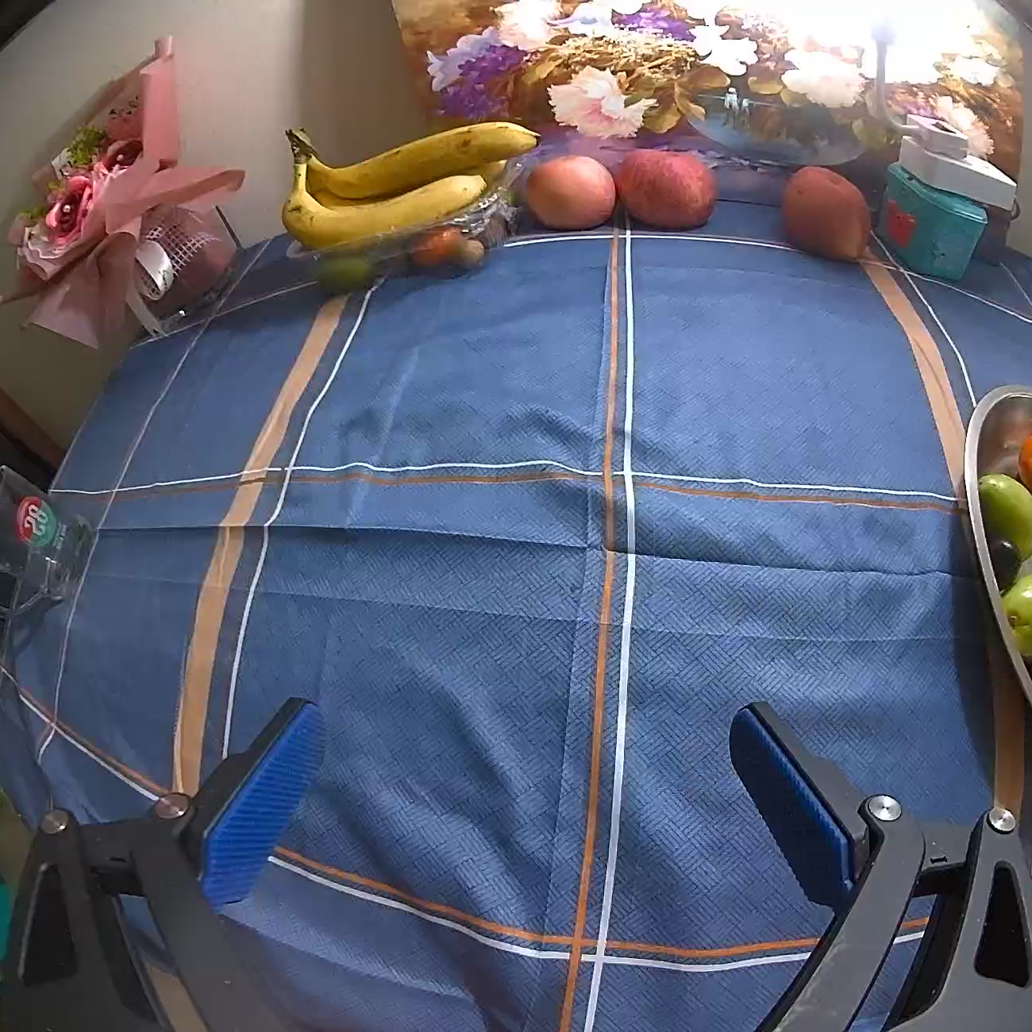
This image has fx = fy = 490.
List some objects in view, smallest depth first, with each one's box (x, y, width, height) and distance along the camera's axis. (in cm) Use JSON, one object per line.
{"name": "yellow banana", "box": [295, 122, 243, 77], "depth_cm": 27.6}
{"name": "red apple", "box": [615, 149, 102, 80], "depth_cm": 27.7}
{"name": "yellow banana", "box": [283, 131, 203, 117], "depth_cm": 29.0}
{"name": "clear plastic fruit container", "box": [287, 159, 239, 135], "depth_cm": 30.6}

